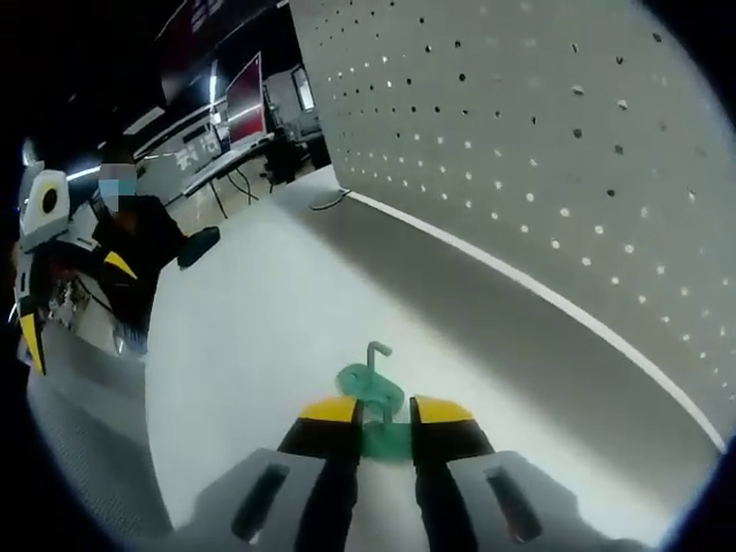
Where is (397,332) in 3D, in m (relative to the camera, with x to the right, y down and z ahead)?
(0.011, 0.036, 0.172)

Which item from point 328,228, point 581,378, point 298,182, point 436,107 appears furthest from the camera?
point 298,182

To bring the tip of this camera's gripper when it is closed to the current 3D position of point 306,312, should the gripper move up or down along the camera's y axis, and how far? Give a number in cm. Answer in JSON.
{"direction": "up", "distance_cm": 3.0}

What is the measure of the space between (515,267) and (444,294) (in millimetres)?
65

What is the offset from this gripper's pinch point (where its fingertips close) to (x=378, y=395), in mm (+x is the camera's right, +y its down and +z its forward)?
(-13, 13, 9)

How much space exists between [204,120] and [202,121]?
38mm

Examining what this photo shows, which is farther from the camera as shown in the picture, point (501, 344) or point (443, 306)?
point (443, 306)

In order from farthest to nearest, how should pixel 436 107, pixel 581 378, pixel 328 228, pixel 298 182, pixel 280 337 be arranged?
pixel 298 182
pixel 328 228
pixel 280 337
pixel 436 107
pixel 581 378

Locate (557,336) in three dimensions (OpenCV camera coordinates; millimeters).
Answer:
(126, 39, 140)

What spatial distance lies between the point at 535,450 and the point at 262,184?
3.957 meters

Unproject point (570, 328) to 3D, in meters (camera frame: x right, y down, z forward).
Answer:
(0.142, 0.034, 0.141)

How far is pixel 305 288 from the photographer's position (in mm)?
225

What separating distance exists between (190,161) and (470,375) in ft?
21.120

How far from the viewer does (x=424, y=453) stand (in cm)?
6.0

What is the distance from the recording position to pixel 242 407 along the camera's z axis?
144 mm

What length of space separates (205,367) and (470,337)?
9.14 inches

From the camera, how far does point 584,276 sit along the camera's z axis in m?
0.124

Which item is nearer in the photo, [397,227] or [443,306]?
[443,306]

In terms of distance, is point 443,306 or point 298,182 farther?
point 298,182

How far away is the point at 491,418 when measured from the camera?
117 mm

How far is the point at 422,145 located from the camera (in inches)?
7.16

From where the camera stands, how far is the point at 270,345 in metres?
0.183

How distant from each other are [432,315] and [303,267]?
0.147 meters

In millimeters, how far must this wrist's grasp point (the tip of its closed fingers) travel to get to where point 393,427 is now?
29

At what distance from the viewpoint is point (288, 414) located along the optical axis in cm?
13.9

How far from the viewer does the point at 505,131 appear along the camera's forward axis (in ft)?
0.386

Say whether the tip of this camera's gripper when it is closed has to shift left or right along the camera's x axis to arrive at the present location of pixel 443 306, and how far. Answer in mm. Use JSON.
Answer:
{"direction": "right", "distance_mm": 35}
